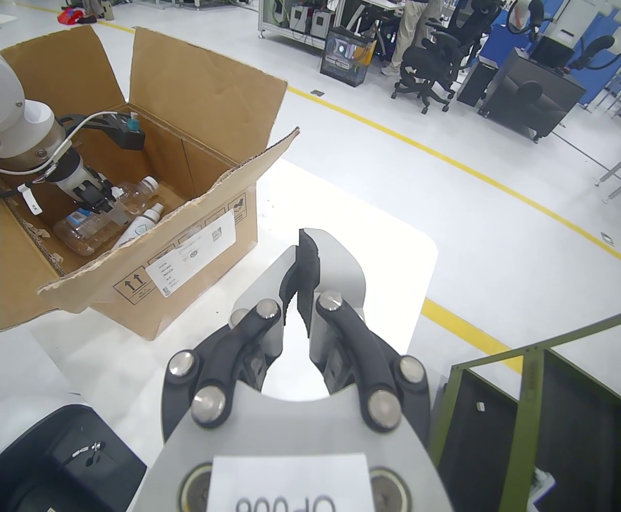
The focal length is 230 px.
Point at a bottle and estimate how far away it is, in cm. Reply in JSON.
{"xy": [143, 223], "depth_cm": 39.5}
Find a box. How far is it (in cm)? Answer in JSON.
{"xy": [205, 109], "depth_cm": 33.8}
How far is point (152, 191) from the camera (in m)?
0.440
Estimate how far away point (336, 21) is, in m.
2.424
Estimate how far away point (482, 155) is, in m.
2.045
